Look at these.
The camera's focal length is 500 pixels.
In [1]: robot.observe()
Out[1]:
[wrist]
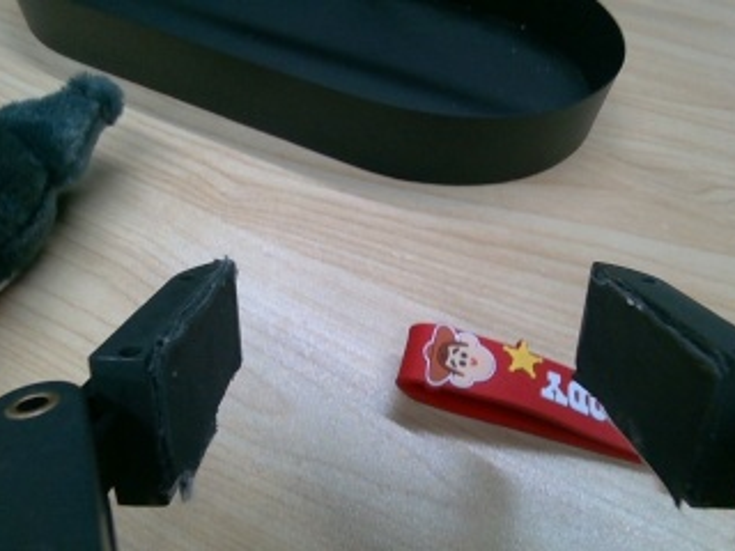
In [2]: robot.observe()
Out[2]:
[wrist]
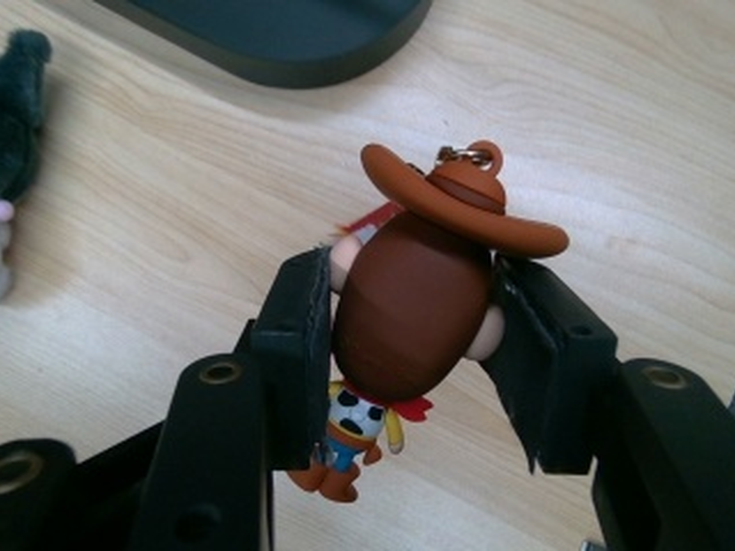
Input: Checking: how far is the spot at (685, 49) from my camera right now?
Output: 26.1cm
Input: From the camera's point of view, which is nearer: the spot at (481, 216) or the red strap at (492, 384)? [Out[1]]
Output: The red strap at (492, 384)
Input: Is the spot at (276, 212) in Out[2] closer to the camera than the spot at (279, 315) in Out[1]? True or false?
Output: False
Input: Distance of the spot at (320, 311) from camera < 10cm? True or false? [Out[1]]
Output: False
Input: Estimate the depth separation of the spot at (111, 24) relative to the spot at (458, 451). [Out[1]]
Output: 7.4cm
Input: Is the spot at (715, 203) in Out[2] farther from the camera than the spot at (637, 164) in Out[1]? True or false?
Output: True
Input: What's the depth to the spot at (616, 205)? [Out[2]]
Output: 25.4cm
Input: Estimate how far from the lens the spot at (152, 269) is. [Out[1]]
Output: 15.1cm
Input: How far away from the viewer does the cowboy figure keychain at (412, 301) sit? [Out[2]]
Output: 9.2cm
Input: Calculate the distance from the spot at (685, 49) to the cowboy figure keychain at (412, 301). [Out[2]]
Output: 26.4cm
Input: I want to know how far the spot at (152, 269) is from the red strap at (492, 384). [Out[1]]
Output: 10.4cm
